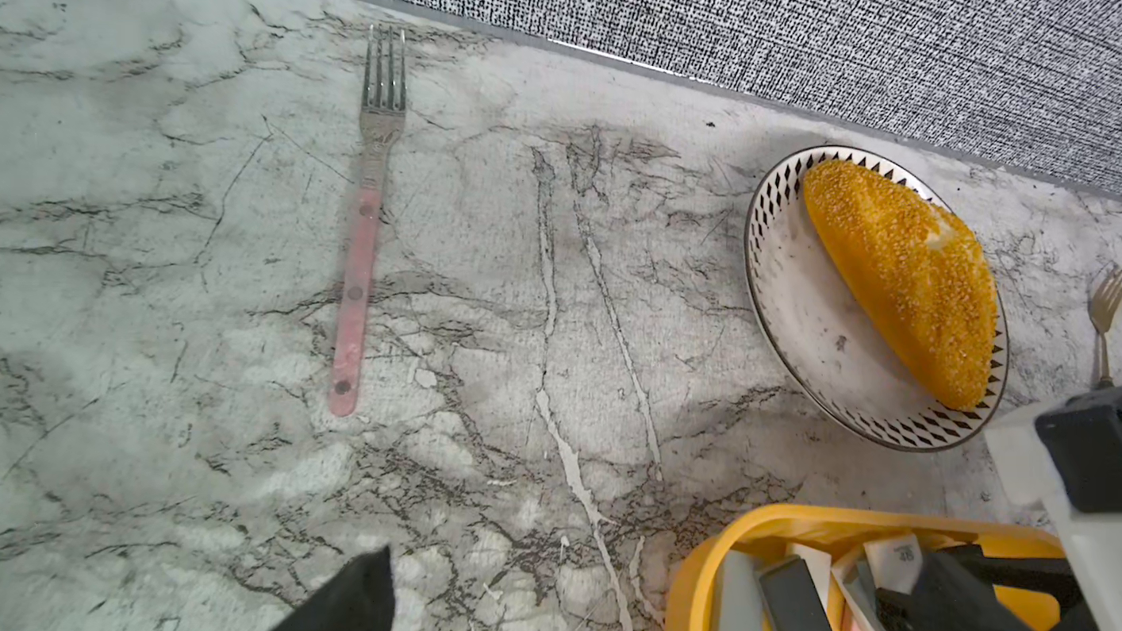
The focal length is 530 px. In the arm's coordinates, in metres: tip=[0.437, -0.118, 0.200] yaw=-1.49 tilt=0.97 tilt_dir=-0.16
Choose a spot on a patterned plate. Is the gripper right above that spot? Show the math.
Patterned plate: at (848, 371)
Spot straight below the gripper: (512, 567)
Offset right in the picture ≈ 0.201 m
Offset up in the picture ≈ 0.104 m
Picture right, in the arm's axes = (cos(yaw), sin(yaw)) = (cos(-1.49), sin(-1.49)) = (0.081, -0.997)
Picture up, in the arm's axes = (-sin(yaw), cos(yaw)) = (0.997, 0.081)
Move = offset right × picture right + offset up × picture up = 0.201 × (0.081, -0.997) + 0.104 × (0.997, 0.081) = (0.120, -0.192) m
Target = tip + move = (0.437, -0.118) + (0.120, -0.192) = (0.557, -0.310) m
Distance to move = √(0.120² + (-0.192)²) = 0.226 m
Lined up (within 0.02 m)? 0.226 ≥ 0.02, so no
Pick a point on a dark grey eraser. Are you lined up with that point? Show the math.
Dark grey eraser: at (801, 626)
Spot straight below the gripper: (512, 567)
Offset right in the picture ≈ 0.133 m
Offset up in the picture ≈ -0.024 m
Picture right, in the arm's axes = (cos(yaw), sin(yaw)) = (cos(-1.49), sin(-1.49)) = (0.081, -0.997)
Picture up, in the arm's axes = (-sin(yaw), cos(yaw)) = (0.997, 0.081)
Move = offset right × picture right + offset up × picture up = 0.133 × (0.081, -0.997) + (-0.024) × (0.997, 0.081) = (-0.013, -0.135) m
Target = tip + move = (0.437, -0.118) + (-0.013, -0.135) = (0.424, -0.253) m
Distance to move = √((-0.013)² + (-0.135)²) = 0.136 m
Lined up (within 0.02 m)? 0.136 ≥ 0.02, so no
